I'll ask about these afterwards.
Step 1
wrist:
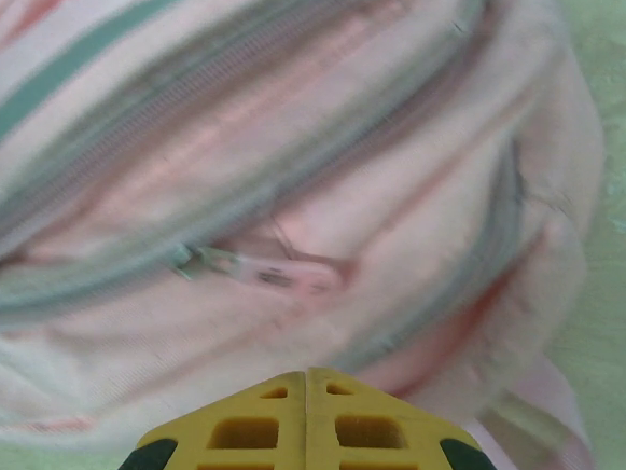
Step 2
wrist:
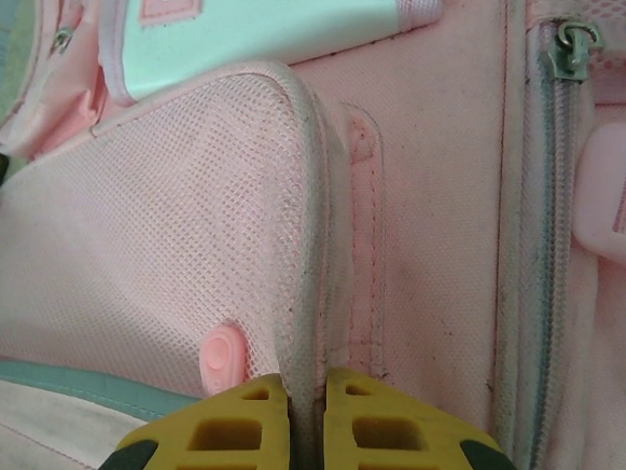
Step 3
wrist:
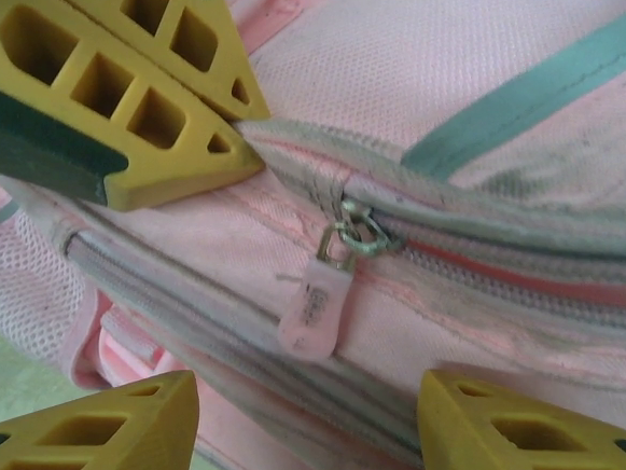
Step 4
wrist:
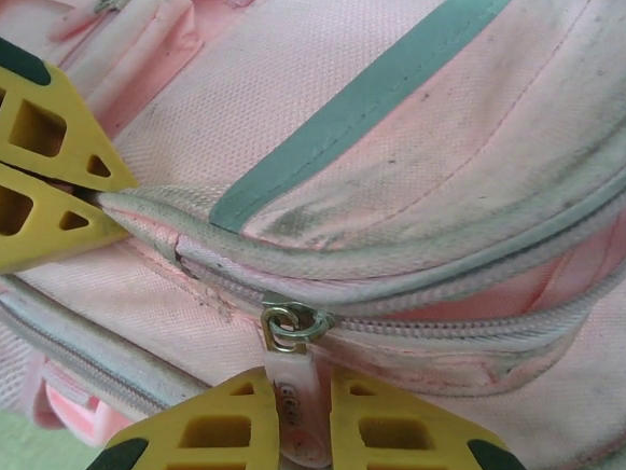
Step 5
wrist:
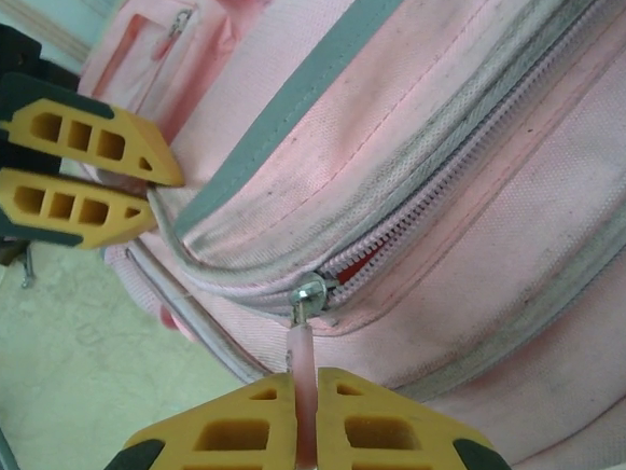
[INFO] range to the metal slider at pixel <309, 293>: 10.9 centimeters
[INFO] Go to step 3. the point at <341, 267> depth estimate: 9.3 centimeters
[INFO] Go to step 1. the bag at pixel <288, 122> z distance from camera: 13.0 centimeters
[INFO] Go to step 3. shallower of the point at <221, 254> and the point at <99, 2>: the point at <99, 2>
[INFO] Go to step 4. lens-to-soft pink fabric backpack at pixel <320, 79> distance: 13.4 centimeters
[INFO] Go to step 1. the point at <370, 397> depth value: 7.8 centimeters
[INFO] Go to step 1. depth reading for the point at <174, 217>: 12.6 centimeters
